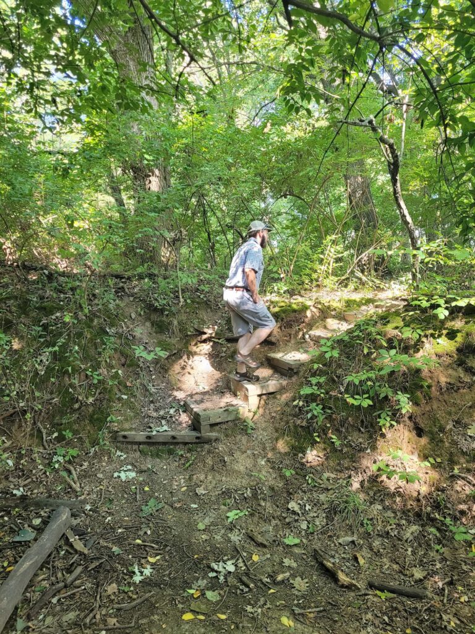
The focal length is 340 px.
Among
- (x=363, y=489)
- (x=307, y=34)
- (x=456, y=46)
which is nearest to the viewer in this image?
(x=456, y=46)

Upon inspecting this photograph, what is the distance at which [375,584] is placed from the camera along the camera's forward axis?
262 cm

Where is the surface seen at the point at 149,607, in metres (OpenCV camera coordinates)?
(-0.65, 2.16, 2.52)

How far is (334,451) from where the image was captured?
3771 millimetres

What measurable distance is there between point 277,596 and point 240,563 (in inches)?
16.6

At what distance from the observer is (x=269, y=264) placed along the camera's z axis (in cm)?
748

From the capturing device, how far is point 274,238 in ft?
25.7

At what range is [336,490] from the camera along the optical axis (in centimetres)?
346

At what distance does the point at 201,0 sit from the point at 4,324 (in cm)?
459

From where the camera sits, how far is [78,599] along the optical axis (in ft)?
8.47

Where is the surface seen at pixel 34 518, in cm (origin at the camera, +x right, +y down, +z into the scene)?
(-196, 194, 326)

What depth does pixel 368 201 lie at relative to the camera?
7.89 metres

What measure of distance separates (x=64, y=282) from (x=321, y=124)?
545cm

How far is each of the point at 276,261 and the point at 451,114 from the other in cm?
469

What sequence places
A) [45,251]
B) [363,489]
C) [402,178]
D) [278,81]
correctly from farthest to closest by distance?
[278,81] → [402,178] → [45,251] → [363,489]

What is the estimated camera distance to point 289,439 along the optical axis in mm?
4125

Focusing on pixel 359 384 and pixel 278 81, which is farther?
pixel 278 81

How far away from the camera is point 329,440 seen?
3.86 meters

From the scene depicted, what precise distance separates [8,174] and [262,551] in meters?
5.35

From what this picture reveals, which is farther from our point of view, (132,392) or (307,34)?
(132,392)

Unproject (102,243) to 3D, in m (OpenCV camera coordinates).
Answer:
(-2.13, -1.17, 5.34)

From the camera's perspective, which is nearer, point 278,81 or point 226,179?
point 226,179

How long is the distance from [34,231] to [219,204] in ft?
11.4
